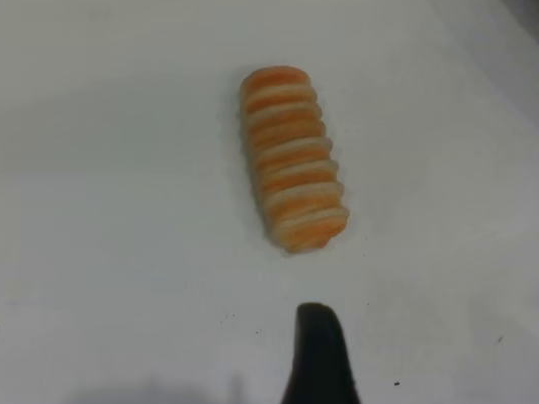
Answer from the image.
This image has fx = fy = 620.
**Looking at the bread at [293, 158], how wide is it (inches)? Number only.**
2.5

